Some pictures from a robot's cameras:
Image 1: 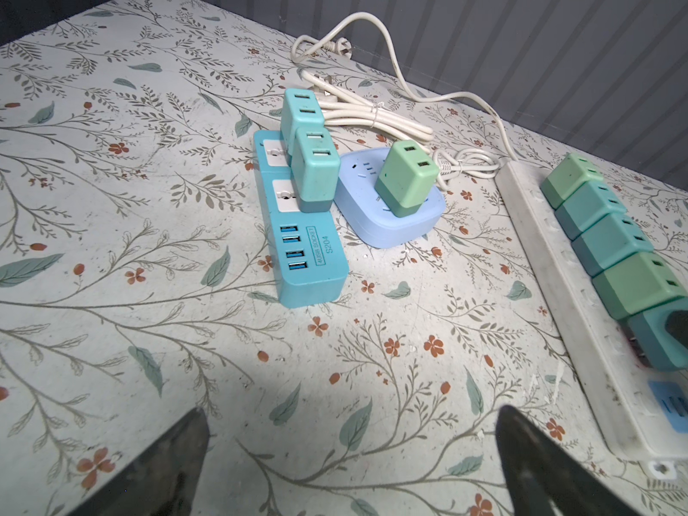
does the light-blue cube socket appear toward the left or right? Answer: right
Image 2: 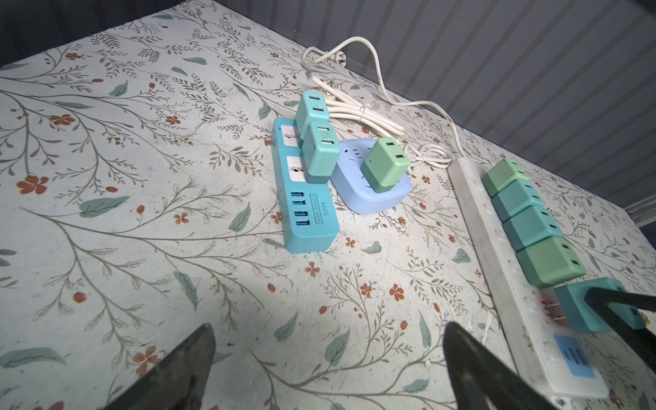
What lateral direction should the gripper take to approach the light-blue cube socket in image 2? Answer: right
